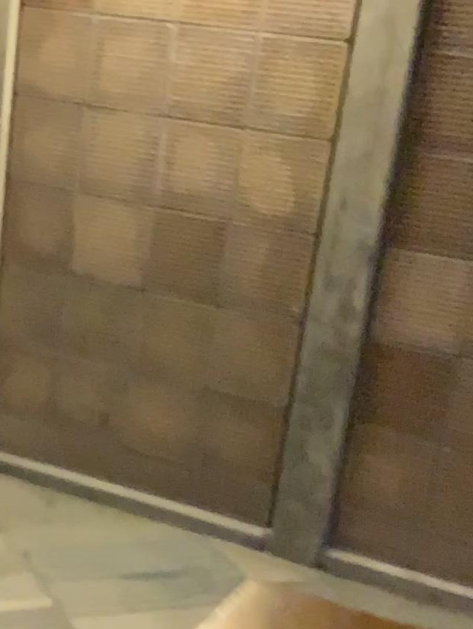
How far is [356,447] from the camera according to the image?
11.2 feet

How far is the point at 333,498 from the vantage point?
3.45 metres

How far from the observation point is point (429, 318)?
330 centimetres

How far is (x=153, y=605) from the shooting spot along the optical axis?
10.2ft

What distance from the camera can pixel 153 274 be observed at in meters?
3.59

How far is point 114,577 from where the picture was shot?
3.24m

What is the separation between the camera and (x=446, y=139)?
3216 mm

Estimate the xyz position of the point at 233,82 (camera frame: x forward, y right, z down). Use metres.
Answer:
(3.41, -0.01, -0.64)

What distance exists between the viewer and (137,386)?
367 cm

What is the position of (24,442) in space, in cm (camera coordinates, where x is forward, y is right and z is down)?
(386, -69, 41)

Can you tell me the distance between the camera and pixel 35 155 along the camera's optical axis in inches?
145
